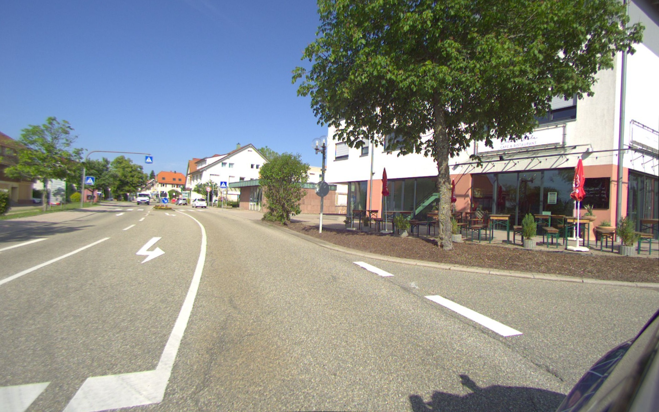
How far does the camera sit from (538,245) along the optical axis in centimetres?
871

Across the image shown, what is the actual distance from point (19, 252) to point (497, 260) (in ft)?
36.8

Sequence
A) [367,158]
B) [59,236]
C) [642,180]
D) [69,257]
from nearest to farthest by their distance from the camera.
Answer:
[69,257], [59,236], [642,180], [367,158]

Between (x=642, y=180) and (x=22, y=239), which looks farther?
(x=642, y=180)

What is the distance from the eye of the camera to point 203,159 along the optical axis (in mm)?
67926

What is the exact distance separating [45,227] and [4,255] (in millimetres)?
7831

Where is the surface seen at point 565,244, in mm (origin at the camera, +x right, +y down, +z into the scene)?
(6266, 1063, 8869)

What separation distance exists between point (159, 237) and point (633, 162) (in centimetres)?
1652

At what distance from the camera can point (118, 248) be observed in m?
8.99

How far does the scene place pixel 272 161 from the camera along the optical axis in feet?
60.9

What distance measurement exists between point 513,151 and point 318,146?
801cm

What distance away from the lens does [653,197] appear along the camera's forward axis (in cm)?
1324

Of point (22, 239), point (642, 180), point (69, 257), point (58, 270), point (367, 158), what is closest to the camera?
point (58, 270)

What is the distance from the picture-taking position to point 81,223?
16753mm

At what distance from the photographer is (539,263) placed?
7.31 m

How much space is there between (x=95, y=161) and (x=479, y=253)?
1977 inches

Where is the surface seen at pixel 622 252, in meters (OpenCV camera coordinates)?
(6.82, 1.10, 7.81)

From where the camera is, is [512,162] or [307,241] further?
[512,162]

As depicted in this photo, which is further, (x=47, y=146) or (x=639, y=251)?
(x=47, y=146)

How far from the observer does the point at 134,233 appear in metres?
12.7

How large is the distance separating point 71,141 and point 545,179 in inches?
1173

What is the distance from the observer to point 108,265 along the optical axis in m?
6.88

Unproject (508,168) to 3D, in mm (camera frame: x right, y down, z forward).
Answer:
(7650, -1345, 14230)
